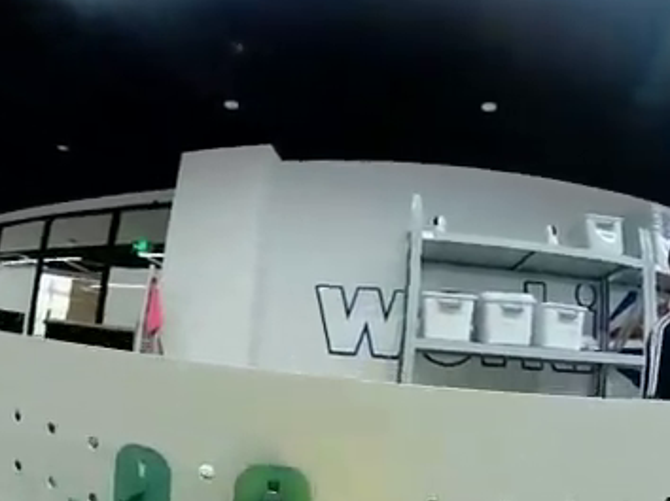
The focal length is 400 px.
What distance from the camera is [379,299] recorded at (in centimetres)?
261.9

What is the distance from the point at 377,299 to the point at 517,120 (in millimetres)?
1561

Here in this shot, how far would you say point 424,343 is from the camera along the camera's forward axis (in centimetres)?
192.1

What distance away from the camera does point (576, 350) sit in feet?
6.06

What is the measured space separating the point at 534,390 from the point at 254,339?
1.92 metres

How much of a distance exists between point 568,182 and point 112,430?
3.27 m

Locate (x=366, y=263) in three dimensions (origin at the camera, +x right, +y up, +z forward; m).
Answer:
(0.211, -0.086, 2.699)

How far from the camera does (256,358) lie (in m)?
2.55

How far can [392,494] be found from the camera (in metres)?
0.11

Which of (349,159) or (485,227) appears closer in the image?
(485,227)

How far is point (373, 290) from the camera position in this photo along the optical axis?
8.663ft

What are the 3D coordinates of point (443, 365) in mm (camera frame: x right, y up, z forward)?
(716, -706, 2431)

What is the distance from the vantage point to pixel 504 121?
242.8 centimetres

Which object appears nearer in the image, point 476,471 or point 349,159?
point 476,471

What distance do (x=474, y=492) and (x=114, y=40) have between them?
260.8 centimetres

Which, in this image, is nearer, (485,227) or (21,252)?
(485,227)

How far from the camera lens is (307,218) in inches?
112.13

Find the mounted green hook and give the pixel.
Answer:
(129, 498)
